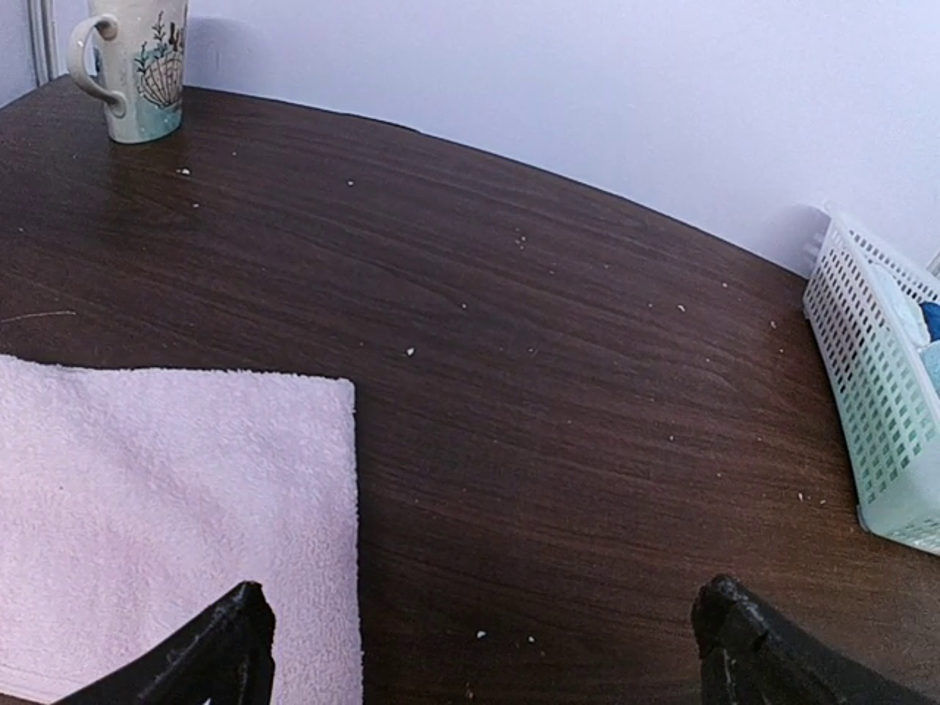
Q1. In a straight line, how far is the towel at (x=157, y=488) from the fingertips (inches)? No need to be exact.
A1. 6in

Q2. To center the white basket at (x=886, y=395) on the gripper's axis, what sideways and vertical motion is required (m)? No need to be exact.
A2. right by 0.28m; down by 0.05m

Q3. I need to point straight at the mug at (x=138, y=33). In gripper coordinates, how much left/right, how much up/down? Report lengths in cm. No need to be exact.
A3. left by 27cm; up by 21cm

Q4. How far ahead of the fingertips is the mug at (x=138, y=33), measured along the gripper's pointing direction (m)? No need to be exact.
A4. 0.29m

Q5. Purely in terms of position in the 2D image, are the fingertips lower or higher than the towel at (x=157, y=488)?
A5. lower

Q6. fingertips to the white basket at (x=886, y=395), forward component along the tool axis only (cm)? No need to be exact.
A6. 16cm

